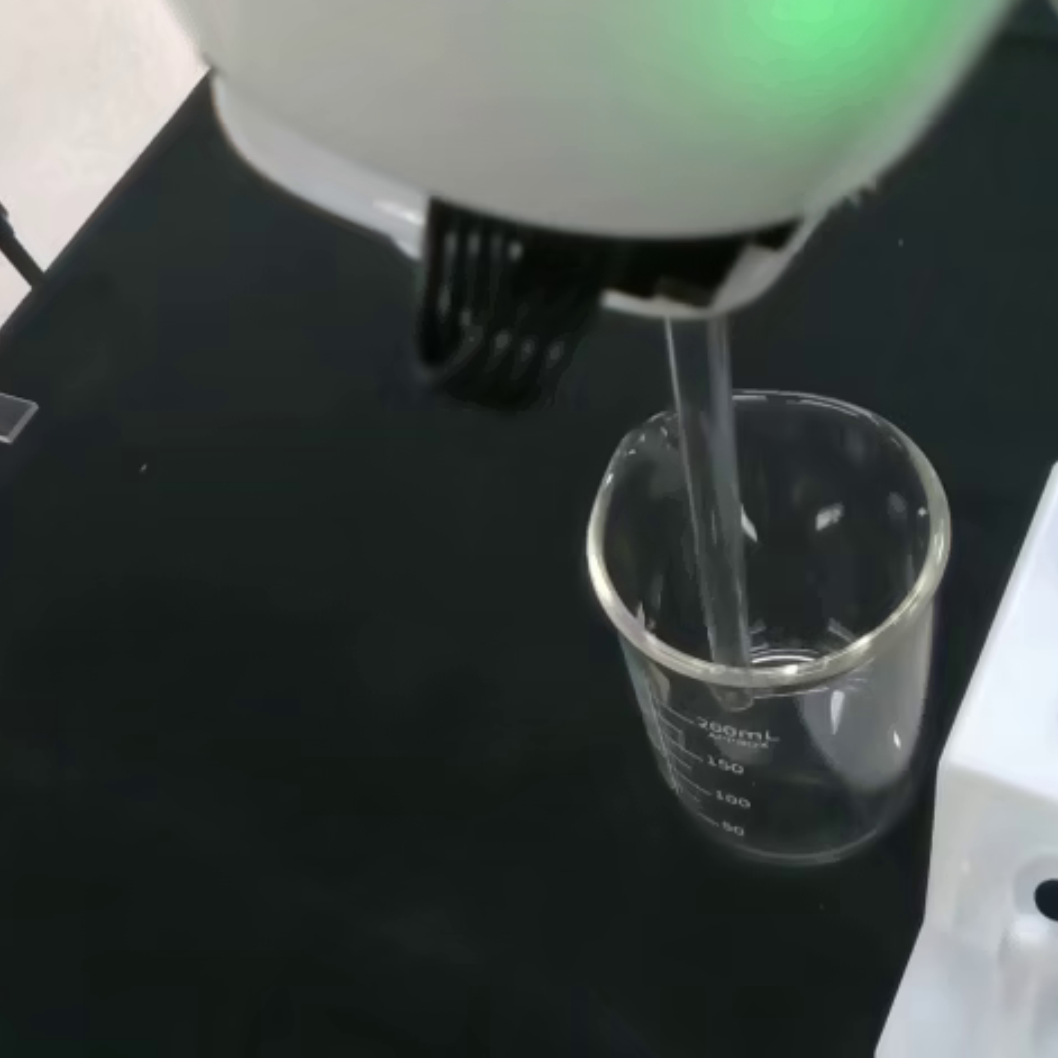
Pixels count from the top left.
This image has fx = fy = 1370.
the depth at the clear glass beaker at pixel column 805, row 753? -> Estimated at 27.4cm.
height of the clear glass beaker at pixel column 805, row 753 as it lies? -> Its top is 9.8cm up.
